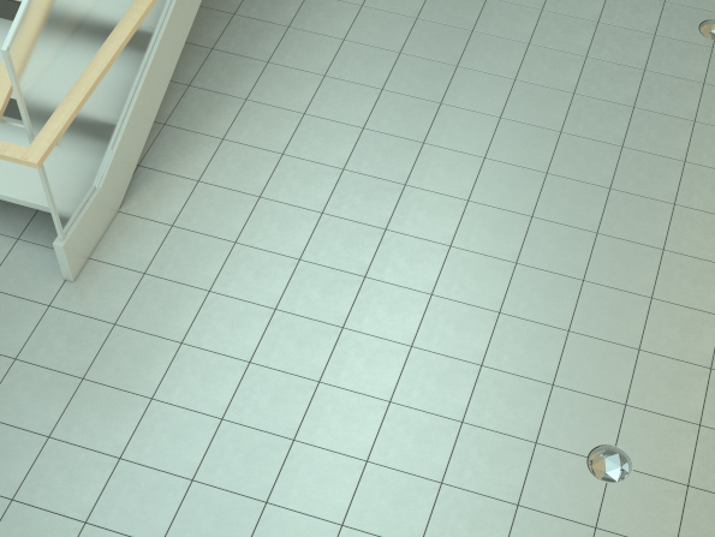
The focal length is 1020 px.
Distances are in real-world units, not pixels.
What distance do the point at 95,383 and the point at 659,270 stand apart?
2.65 metres

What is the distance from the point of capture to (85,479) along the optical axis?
13.4ft

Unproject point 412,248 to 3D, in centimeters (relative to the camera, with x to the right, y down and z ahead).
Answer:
(26, -8, 501)

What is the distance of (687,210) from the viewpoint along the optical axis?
5.24 meters

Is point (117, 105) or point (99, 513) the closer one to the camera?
point (99, 513)

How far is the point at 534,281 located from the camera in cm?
489

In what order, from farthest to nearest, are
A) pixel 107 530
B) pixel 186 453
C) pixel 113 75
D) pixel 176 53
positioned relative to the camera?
pixel 176 53, pixel 113 75, pixel 186 453, pixel 107 530

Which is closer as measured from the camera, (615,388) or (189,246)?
(615,388)

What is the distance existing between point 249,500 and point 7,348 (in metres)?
1.33

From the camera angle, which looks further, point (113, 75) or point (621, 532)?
point (113, 75)

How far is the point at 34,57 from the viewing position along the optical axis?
4200 millimetres

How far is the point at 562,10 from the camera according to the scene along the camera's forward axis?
6.32 metres

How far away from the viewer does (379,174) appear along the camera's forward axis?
535cm

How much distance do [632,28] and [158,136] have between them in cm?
273

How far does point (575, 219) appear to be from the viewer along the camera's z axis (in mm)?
5177

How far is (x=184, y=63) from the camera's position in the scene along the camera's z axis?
5901mm

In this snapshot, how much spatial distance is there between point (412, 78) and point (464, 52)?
0.37 m

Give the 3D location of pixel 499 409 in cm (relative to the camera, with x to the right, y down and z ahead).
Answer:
(61, 60, 438)

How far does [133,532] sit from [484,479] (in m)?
1.44

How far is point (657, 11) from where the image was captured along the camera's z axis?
20.8 feet

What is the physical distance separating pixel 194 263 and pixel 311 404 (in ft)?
3.21

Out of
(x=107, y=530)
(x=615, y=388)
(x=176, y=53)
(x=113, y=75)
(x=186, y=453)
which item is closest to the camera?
(x=107, y=530)

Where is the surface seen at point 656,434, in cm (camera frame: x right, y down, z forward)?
(127, 70, 431)
